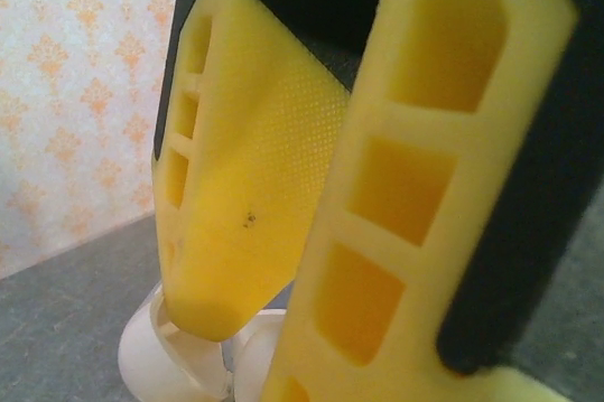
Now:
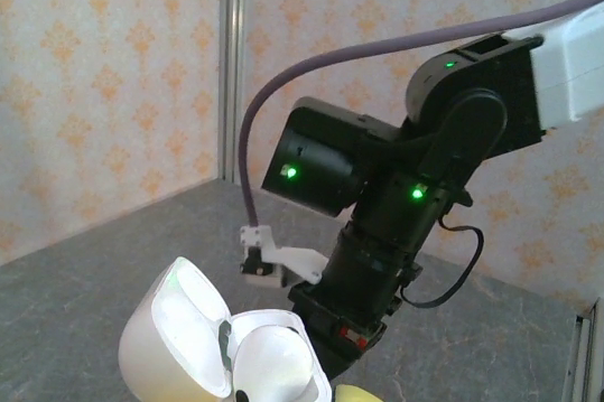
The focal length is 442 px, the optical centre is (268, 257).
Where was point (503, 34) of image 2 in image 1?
moved
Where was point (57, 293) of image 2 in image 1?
[47, 313]
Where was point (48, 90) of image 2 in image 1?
[36, 104]
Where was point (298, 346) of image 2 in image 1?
moved
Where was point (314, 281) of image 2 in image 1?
hidden
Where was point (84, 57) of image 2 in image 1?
[73, 71]
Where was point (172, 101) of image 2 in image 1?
hidden
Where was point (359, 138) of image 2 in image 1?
moved
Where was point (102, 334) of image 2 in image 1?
[94, 355]
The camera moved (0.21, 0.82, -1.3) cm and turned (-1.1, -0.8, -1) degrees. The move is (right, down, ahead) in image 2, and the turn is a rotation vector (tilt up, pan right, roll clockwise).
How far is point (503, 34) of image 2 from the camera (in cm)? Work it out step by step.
Same point in image 1: it moved, so can't triangulate
Estimated depth ≈ 25.7 cm
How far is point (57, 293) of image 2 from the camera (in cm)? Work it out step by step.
Same point in image 1: (47, 313)
Lens distortion: small
Corrected for the turn = (47, 313) rotated by (1.1, 0.8, 1) degrees = (54, 300)
Disparity in y = 300 - 293 = 7 px, too small to triangulate
Estimated depth ≈ 58.8 cm
